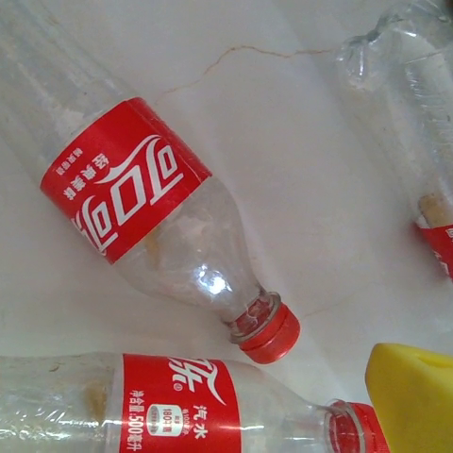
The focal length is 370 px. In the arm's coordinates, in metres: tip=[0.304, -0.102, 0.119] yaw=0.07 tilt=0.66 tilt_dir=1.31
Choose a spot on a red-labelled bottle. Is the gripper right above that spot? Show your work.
Red-labelled bottle: at (174, 411)
Where the gripper would land: (131, 327)
Gap right in the picture: about 0.010 m
Gap up in the picture: about -0.026 m
Picture right, in the arm's axes = (cos(yaw), sin(yaw)) = (cos(0.07), sin(0.07)) = (0.998, 0.070)
Picture up, in the arm's axes = (-sin(yaw), cos(yaw)) = (-0.070, 0.998)
Move = gap right * picture right + gap up * picture up = 0.010 * (0.998, 0.070) + (-0.026) * (-0.070, 0.998) = (0.012, -0.025) m
Target = tip + move = (0.304, -0.102) + (0.012, -0.025) = (0.316, -0.127) m
Length of the move = sqrt(0.012^2 + (-0.025)^2) = 0.028 m
Lined up (within 0.02 m)? 0.028 >= 0.02, so no
